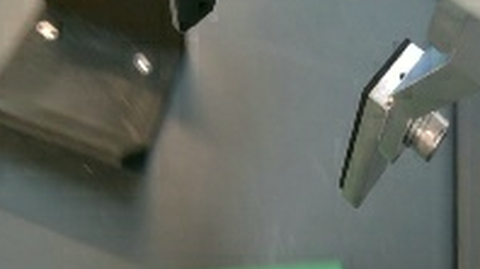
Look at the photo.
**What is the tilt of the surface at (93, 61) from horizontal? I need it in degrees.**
1

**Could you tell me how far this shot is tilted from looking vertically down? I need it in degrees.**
36

